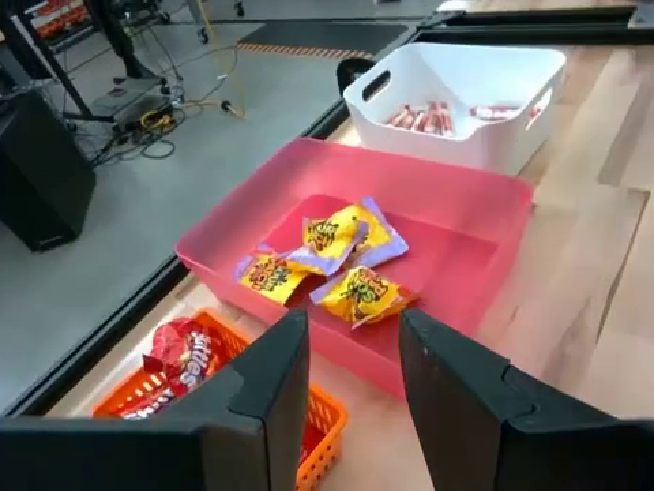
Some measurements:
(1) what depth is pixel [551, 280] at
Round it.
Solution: 0.35 metres.
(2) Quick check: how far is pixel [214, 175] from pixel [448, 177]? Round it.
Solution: Around 2.10 metres, point to point.
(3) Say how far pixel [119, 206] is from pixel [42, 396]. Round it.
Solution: They're about 2.21 metres apart.
